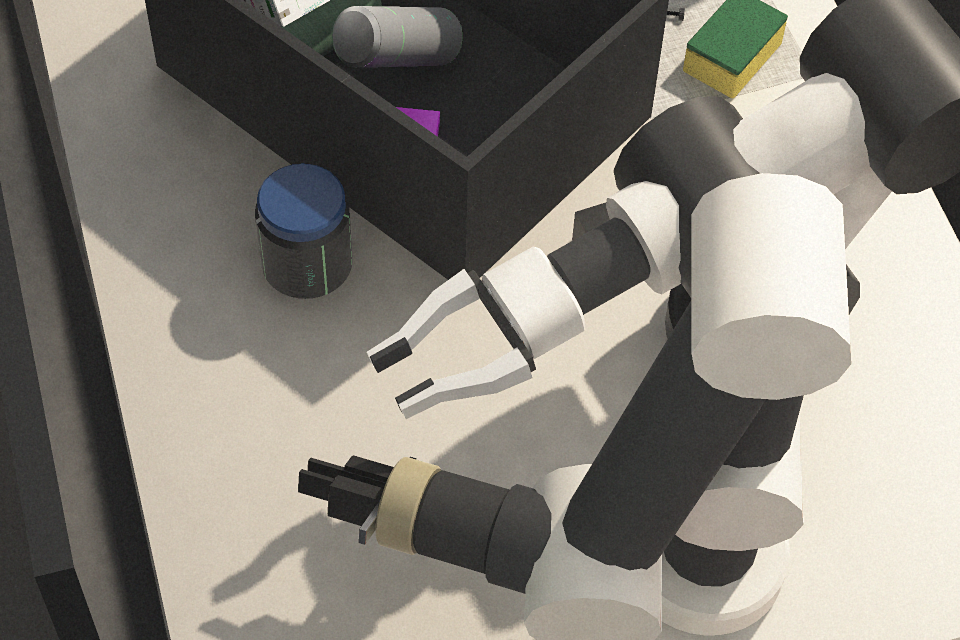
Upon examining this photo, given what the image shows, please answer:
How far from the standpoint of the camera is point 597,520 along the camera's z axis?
4.277 feet

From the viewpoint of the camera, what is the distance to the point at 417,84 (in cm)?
176.6

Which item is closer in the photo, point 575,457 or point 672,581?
point 672,581

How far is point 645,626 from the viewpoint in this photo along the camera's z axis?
1.338m

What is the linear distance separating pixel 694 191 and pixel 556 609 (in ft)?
1.053

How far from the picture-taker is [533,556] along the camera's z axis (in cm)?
134.6

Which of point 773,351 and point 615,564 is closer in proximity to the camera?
point 773,351

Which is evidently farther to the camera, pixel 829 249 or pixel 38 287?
pixel 38 287

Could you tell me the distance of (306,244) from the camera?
5.151ft

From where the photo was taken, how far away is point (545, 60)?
1.785 metres

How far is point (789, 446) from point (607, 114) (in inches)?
17.57

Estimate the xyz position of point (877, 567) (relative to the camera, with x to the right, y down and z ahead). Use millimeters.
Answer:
(314, 196, 1511)

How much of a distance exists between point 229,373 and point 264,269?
0.098 metres

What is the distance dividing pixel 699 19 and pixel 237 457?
0.629 metres

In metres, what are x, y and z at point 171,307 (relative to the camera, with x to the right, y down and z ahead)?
(-0.263, -0.011, 1.630)

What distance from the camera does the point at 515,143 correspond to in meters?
1.544

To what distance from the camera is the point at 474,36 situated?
1.800 meters
